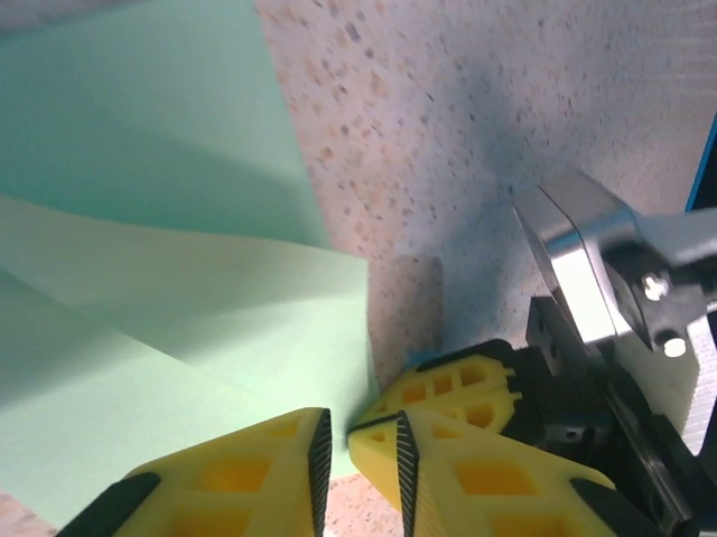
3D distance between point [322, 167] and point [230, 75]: 35 millimeters.
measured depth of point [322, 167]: 123 millimeters.
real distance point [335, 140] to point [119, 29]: 58 millimeters.
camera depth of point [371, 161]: 136 millimeters.
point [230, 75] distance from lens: 98 millimeters.
